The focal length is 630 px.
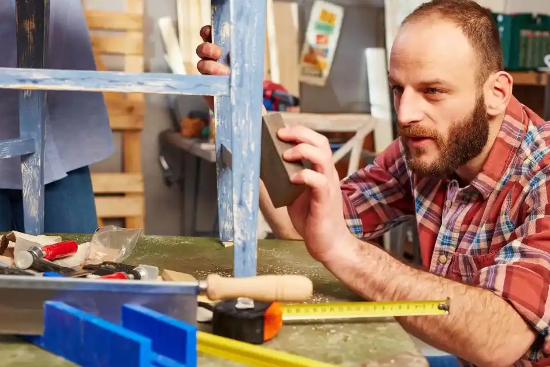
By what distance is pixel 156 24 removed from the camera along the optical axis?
364 centimetres

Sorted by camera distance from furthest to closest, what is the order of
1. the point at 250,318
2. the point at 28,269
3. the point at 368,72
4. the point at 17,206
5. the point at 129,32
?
the point at 368,72 → the point at 129,32 → the point at 17,206 → the point at 28,269 → the point at 250,318

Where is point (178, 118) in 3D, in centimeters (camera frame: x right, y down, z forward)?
(-57, -38, 370)

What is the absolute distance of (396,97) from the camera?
4.48ft

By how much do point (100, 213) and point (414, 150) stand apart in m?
2.06

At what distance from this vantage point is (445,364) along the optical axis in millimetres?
1564

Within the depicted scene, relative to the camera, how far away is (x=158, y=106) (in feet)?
12.0

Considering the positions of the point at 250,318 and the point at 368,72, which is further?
the point at 368,72

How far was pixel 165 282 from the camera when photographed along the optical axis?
0.74 m

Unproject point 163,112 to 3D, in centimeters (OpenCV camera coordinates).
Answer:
(-65, -42, 369)

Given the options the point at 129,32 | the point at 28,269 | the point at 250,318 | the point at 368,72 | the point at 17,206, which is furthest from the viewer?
the point at 368,72

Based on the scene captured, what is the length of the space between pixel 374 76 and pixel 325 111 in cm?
37

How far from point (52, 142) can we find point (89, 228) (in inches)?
9.0

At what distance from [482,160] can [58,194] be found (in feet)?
3.21

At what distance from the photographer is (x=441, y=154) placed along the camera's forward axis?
49.5 inches

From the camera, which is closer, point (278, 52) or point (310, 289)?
point (310, 289)

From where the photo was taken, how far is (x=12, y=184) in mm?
1429

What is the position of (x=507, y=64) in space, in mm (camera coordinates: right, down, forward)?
(1325, -679, 3554)

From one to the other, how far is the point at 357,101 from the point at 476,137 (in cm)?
269

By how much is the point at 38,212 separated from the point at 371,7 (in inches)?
118

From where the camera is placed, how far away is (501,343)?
0.93 metres

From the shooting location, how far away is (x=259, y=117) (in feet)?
2.71

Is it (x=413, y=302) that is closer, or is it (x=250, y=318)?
(x=250, y=318)
